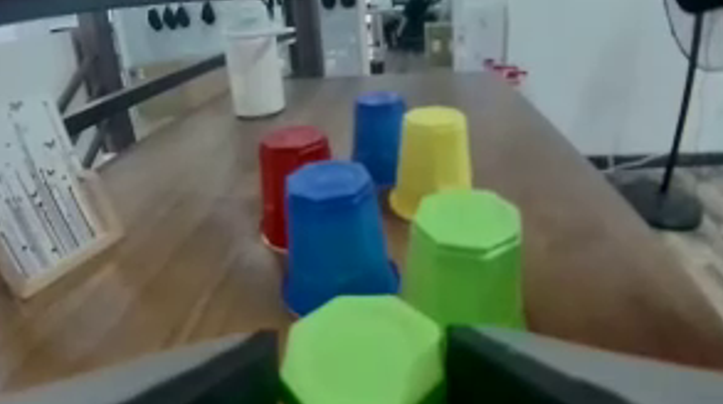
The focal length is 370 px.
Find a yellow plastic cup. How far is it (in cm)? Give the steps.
Position in the image: (433, 161)
Edges: (400, 162), (470, 162)
Apparent size = 470 - 400 = 70 px
True size ≈ 5.3 cm
Distance from the camera = focal length · true size / apparent size = 370 · 5.3 / 70 = 28.0 cm
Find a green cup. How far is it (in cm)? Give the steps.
Position in the image: (462, 272)
Edges: (408, 259), (519, 259)
Apparent size = 519 - 408 = 111 px
True size ≈ 4.6 cm
Distance from the camera = focal length · true size / apparent size = 370 · 4.6 / 111 = 15.3 cm
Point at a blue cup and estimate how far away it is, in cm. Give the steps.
Position in the image: (334, 218)
Edges: (289, 244), (380, 222)
Apparent size = √((380 - 289)² + (244 - 222)²) = 94 px
True size ≈ 5.0 cm
Distance from the camera = focal length · true size / apparent size = 370 · 5.0 / 94 = 19.7 cm
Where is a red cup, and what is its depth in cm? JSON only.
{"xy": [292, 149], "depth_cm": 24.8}
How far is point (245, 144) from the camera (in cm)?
48.0
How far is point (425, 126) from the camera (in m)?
0.268
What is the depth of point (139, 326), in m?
0.199
